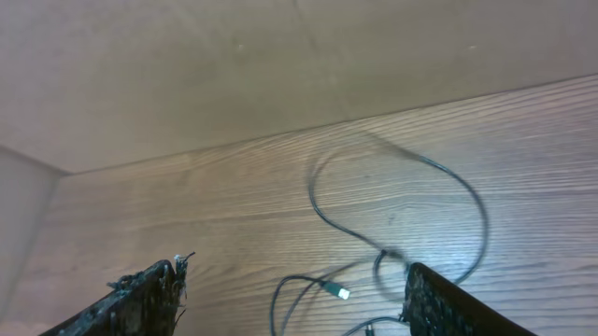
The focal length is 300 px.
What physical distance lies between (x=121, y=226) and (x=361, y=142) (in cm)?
57.0

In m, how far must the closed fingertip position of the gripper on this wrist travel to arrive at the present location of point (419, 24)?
0.377

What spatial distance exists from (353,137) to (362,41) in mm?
183

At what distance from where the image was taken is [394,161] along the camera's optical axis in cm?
49.3

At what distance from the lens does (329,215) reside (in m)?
0.500

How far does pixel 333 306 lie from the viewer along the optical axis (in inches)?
17.37

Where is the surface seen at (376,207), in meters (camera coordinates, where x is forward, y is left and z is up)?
(0.474, -0.124, -0.065)

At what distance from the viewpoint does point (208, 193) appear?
0.625 metres

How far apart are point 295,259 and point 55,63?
0.486 meters

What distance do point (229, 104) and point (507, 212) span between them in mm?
455

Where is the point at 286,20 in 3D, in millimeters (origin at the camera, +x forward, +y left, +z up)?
(373, 12, 181)

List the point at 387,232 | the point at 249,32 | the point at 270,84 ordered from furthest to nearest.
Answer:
the point at 270,84, the point at 387,232, the point at 249,32

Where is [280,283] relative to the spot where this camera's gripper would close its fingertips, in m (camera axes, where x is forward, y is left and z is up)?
(0.390, 0.025, -0.153)

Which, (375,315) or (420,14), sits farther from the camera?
(375,315)

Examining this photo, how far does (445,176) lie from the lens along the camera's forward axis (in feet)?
1.480

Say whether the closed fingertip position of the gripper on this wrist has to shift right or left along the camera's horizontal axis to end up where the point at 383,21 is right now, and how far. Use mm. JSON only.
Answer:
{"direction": "right", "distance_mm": 107}

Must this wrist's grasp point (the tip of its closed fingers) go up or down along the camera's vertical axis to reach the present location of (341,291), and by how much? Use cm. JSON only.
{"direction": "down", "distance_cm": 14.9}

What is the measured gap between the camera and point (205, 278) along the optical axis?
1.791 ft

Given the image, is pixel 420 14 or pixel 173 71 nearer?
pixel 420 14

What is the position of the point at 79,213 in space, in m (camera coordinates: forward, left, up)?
(0.779, 0.562, -0.122)

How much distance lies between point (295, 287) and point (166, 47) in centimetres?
40.4

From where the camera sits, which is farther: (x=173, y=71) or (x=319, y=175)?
(x=319, y=175)

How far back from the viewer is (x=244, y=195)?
586mm

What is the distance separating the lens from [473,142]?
454mm

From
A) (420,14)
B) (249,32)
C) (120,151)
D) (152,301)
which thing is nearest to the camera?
(152,301)

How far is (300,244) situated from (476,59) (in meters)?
0.378

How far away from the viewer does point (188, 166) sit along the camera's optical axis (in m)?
0.682
